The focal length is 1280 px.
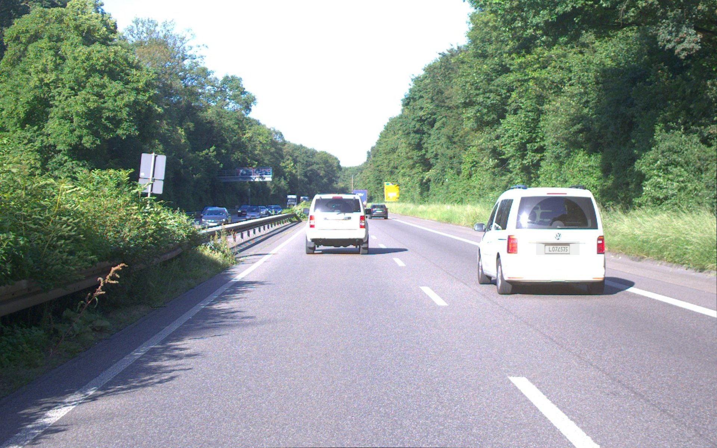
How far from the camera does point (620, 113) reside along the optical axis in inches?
2050

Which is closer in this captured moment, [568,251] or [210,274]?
[568,251]

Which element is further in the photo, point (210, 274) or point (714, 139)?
point (714, 139)

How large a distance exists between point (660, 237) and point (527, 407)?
80.8 feet

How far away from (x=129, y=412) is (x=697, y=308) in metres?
11.0

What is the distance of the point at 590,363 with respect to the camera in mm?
12040

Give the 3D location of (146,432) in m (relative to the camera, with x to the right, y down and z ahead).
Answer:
(-1.35, 1.37, 8.27)

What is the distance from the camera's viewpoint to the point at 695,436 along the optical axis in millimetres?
8355

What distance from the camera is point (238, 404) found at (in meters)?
9.56

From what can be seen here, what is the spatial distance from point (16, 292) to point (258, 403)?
11.7ft

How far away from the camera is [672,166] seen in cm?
4424

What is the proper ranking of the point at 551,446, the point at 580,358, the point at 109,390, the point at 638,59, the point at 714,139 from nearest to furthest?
the point at 551,446
the point at 109,390
the point at 580,358
the point at 714,139
the point at 638,59

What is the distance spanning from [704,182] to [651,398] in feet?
107

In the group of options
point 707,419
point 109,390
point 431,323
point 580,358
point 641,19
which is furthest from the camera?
point 641,19

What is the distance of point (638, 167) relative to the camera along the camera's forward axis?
2050 inches

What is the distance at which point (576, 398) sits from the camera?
9970 millimetres

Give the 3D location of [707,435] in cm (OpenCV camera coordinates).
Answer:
(228, 140, 833)

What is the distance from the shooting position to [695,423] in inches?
351

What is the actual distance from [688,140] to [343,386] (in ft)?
112

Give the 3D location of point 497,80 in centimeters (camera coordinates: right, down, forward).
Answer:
(866, -849, 7847)

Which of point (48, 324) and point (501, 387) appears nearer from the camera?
point (501, 387)

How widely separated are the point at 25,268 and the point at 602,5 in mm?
31200

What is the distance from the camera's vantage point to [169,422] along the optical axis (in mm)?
8599
